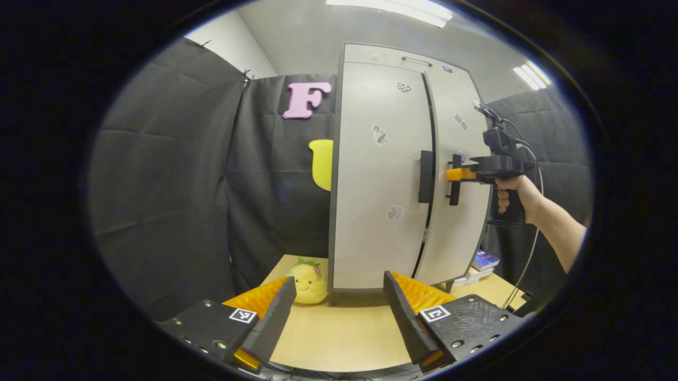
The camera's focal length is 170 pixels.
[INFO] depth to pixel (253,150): 33.8 in
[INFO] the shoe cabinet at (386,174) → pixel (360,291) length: 17.0 in
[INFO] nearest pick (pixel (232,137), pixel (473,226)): pixel (473,226)
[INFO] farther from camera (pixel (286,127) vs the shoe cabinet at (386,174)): pixel (286,127)
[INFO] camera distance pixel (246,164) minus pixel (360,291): 15.0 in
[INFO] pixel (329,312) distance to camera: 18.8 in
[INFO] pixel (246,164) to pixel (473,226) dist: 44.0 in
